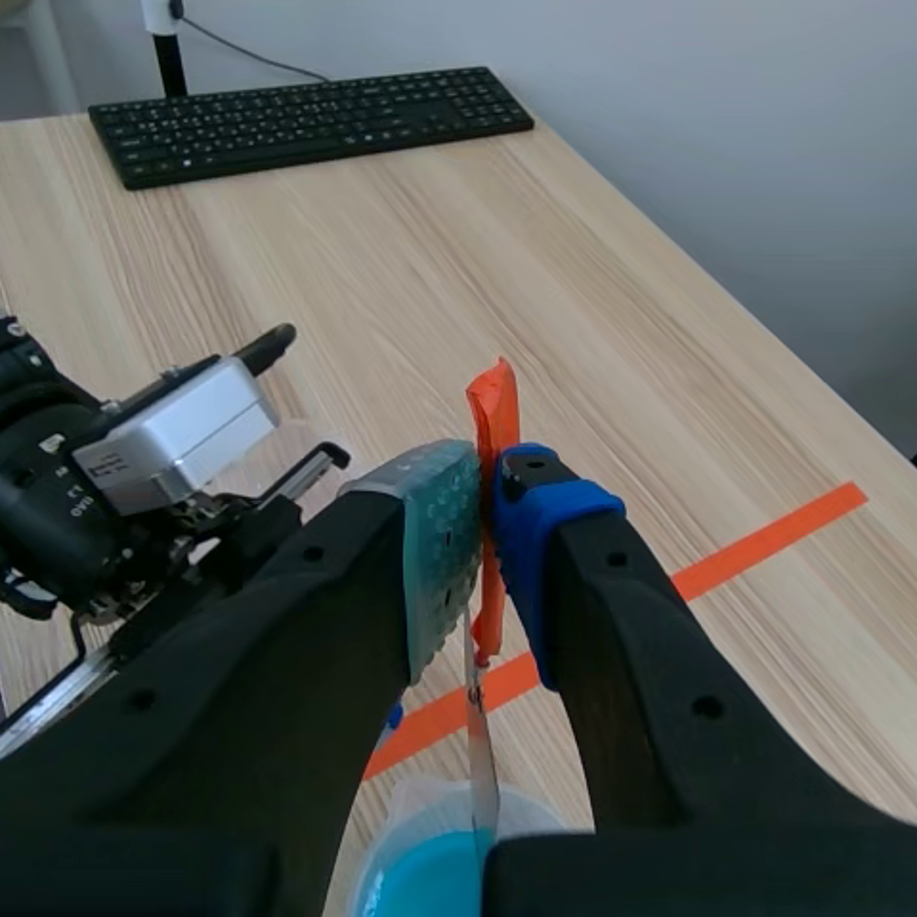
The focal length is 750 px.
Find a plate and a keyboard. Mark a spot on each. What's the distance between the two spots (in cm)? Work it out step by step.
Plate: at (426, 879), depth ≈ 32.6 cm
Keyboard: at (310, 119), depth ≈ 71.6 cm
Difference in the image plane ≈ 54.2 cm
Depth difference = 71.6 - 32.6 = 39.0 cm
Distance = √(difference in the image plane² + depth difference²) = √(54.2² + 39.0²) = 66.8 cm
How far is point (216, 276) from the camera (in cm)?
57.8
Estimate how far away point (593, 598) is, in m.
0.08
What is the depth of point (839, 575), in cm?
50.4
